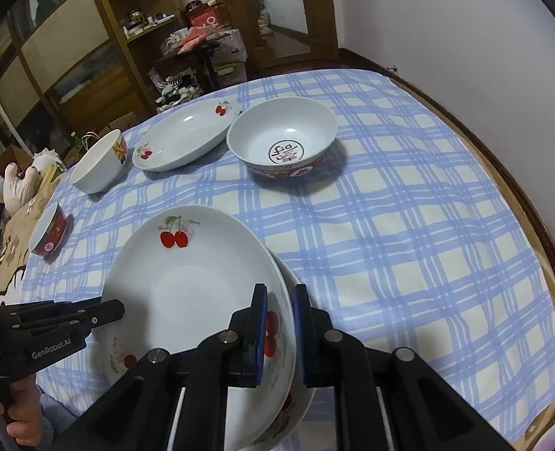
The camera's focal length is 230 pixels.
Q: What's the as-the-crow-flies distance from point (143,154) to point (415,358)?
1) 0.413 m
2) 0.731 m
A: 1
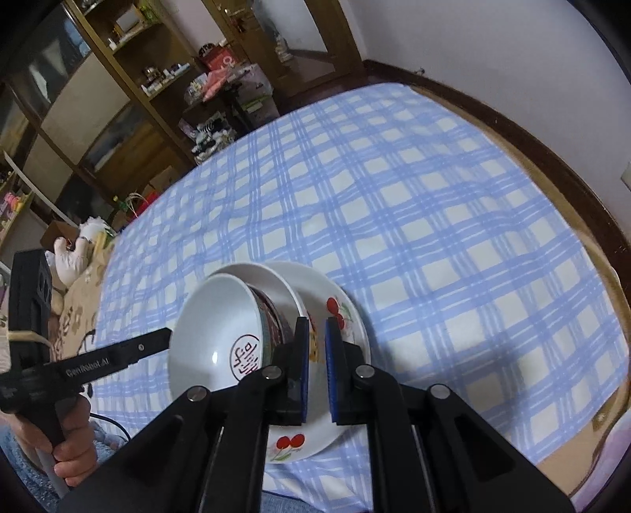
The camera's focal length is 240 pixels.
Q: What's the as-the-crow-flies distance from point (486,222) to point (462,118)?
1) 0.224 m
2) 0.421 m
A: 1
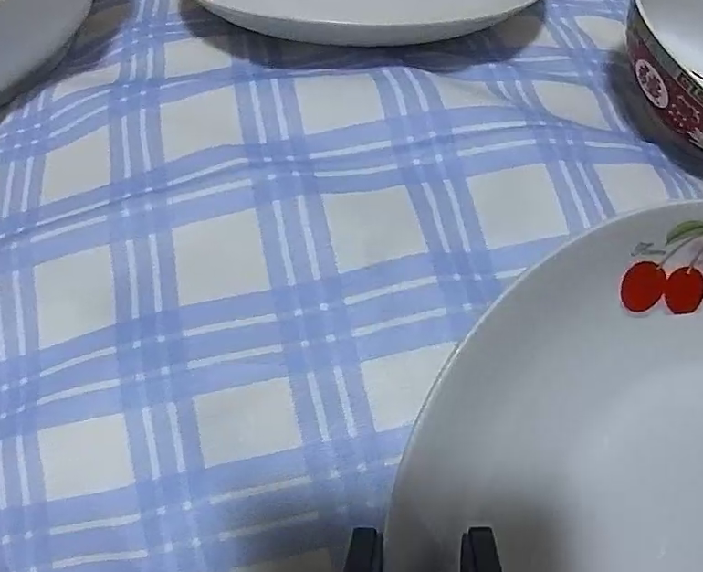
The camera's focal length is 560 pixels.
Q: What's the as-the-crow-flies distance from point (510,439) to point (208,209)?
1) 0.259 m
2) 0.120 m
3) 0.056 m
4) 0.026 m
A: 2
